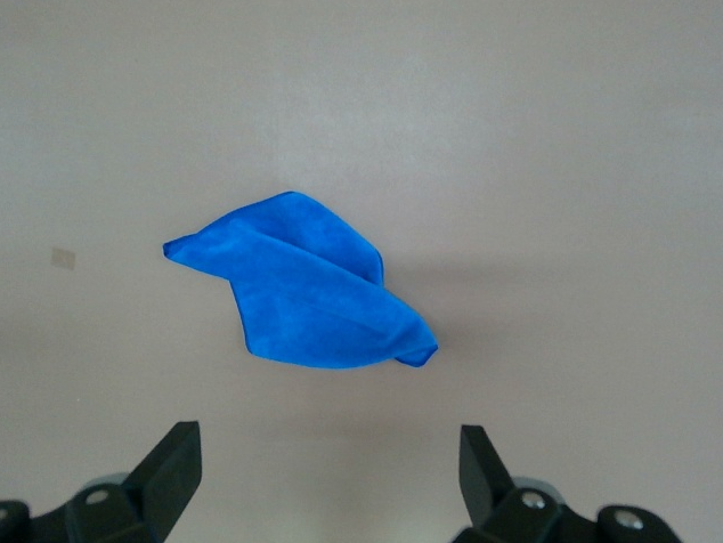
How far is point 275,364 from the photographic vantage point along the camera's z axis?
574 millimetres

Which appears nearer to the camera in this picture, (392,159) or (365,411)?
(392,159)

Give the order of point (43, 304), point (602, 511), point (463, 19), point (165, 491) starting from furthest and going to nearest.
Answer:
point (43, 304) > point (463, 19) > point (165, 491) > point (602, 511)

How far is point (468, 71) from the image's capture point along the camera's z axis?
504mm

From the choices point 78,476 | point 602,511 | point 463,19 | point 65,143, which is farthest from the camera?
point 78,476

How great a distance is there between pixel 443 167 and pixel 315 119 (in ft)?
0.528

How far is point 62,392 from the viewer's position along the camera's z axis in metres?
0.588

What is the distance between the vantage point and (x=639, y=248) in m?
0.533

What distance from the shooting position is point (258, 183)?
0.535 m

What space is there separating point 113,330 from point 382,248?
365 millimetres

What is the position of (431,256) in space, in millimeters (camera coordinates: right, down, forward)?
(86, -19, 544)

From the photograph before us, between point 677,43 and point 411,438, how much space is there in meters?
0.567

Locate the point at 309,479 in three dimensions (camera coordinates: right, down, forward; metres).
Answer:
(-0.071, 0.284, 0.599)

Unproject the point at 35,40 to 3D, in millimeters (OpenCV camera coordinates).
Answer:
(-378, -269, 512)

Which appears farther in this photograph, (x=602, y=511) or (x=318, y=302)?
(x=318, y=302)

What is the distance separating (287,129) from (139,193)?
200 millimetres

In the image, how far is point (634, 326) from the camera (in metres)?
0.550

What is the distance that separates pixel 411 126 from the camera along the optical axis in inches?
20.35

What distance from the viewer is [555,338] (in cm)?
55.6

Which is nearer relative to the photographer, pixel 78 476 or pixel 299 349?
pixel 299 349

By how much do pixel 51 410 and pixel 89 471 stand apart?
0.100 meters

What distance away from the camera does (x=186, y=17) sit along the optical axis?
0.503m

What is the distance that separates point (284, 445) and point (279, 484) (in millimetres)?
59
